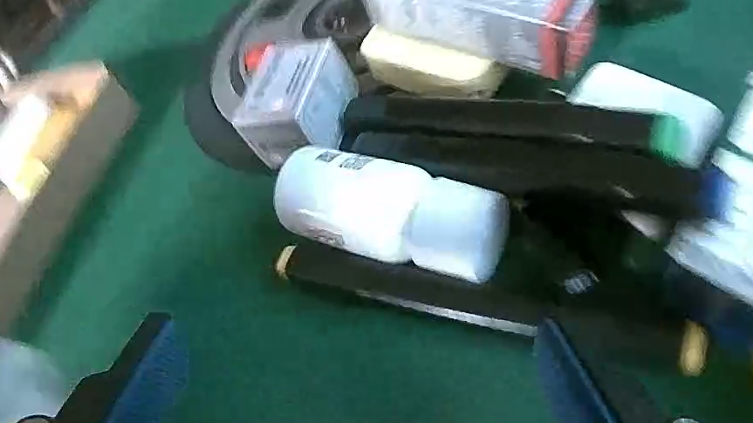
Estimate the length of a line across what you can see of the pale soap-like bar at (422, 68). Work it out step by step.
True size ≈ 6.6 cm
Endpoints: (359, 49), (496, 90)
Apparent size = √((496 − 359)² + (90 − 49)²) = 143 px
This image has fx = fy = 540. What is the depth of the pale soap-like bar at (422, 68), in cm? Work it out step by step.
Distance from the camera = focal length × true size ÷ apparent size = 540 × 6.6 ÷ 143 = 24.9 cm
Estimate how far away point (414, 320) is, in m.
0.185
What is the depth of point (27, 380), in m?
0.157
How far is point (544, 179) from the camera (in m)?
0.157
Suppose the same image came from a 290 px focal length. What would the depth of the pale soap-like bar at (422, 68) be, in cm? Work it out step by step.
Distance from the camera = focal length × true size ÷ apparent size = 290 × 6.6 ÷ 143 = 13.4 cm
